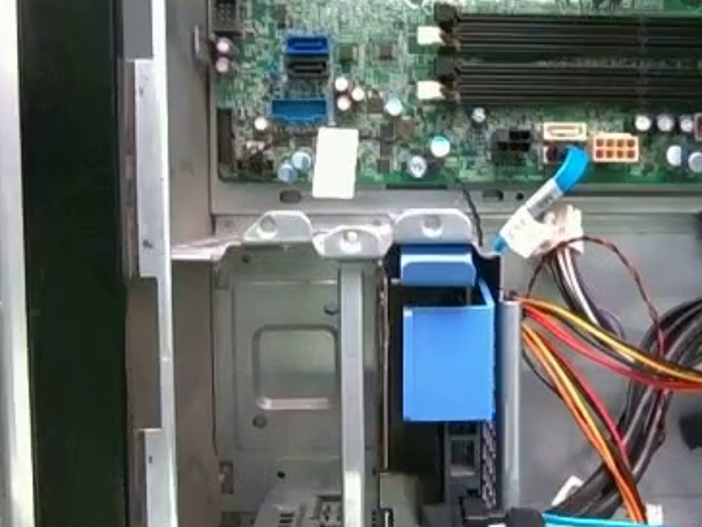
Input: Tell me the distance between the camera and the disk near (446, 354).
Output: 6.8 inches.
Input: Tell me the distance between the camera and the surface at (224, 267).
Output: 12.9 inches.
Input: Tell me the distance between the camera and the surface at (205, 194).
Output: 12.2 inches.
Input: Tell me the distance between the camera and the surface at (454, 361).
Output: 6.8 inches.
Input: Tell me the distance between the camera and the surface at (581, 194).
Output: 12.4 inches.
Input: Tell me the distance between the camera and the surface at (189, 176).
Output: 11.3 inches.
